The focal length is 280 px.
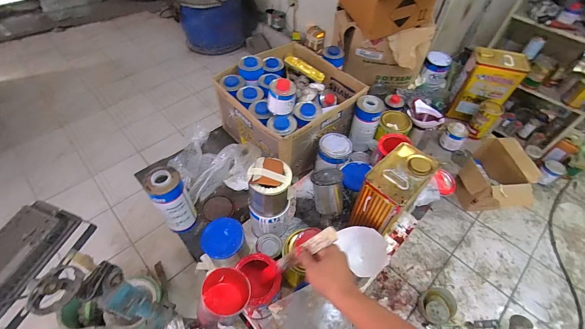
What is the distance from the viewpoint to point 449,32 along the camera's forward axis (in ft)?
5.341

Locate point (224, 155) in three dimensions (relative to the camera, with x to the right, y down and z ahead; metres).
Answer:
(-0.202, -0.025, 0.813)

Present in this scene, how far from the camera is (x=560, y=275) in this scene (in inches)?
58.30

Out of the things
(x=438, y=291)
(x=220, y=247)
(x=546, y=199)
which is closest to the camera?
(x=220, y=247)

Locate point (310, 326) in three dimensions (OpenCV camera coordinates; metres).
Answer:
(0.036, 0.321, 0.546)

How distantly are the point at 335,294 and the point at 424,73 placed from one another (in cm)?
109.4

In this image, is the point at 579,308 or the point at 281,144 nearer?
the point at 281,144

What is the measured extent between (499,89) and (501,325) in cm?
111.3

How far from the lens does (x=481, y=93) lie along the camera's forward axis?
1020 millimetres

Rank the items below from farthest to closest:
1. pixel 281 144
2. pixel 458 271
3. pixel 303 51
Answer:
1. pixel 458 271
2. pixel 303 51
3. pixel 281 144

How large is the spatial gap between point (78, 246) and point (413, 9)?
3.870 feet

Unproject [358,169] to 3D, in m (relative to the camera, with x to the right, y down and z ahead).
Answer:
(0.194, 0.014, 0.806)

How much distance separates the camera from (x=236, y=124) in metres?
0.913

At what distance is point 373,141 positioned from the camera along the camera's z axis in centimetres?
96.0

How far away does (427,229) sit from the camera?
160.9 cm

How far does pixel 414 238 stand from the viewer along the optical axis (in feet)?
5.206

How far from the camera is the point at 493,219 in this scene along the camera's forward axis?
166.8 cm

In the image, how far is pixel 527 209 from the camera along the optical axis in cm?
172.8

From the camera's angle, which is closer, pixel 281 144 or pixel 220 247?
pixel 220 247

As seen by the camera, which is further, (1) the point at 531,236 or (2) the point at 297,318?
(1) the point at 531,236

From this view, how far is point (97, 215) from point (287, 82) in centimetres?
154.9

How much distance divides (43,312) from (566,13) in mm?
2486

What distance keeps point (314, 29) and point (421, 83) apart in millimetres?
1540
